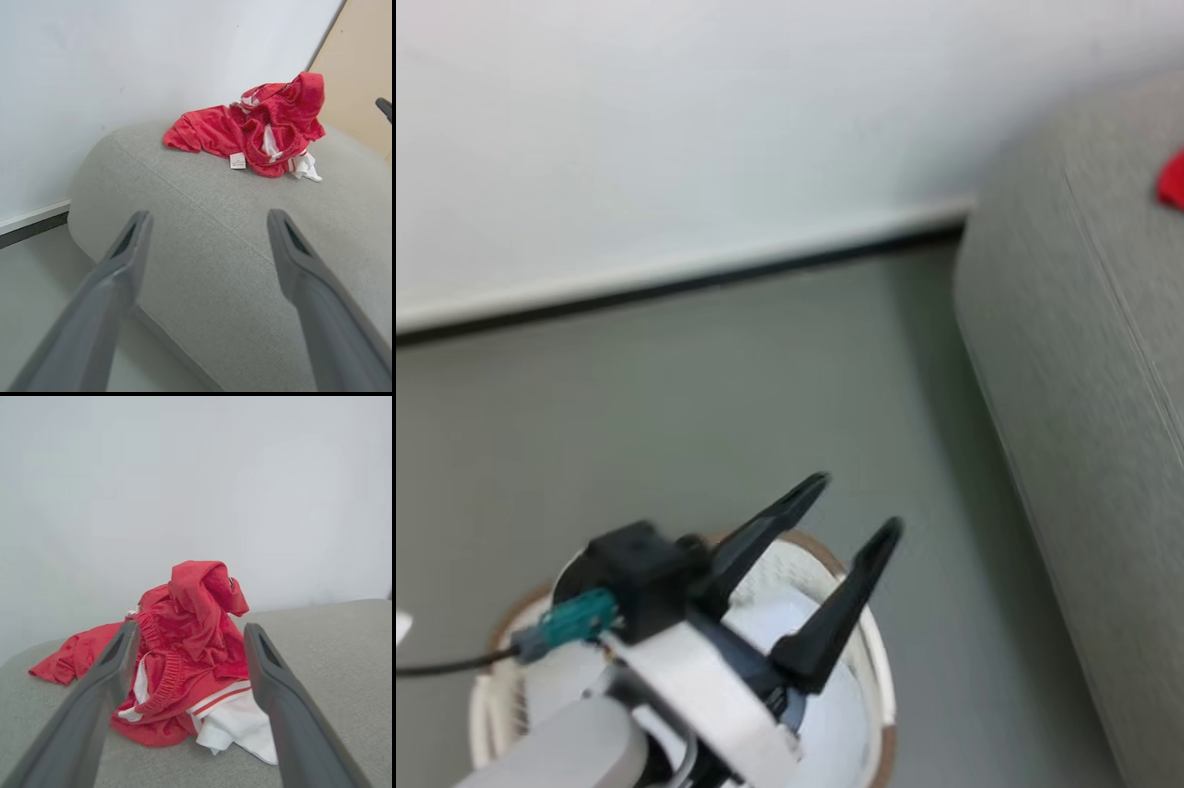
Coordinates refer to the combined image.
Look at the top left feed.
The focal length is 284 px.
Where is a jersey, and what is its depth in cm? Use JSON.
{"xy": [261, 128], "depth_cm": 47.4}
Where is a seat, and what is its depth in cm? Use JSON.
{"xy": [226, 224], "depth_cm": 40.2}
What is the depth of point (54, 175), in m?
0.61
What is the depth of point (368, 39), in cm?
131.5
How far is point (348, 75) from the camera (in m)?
1.40
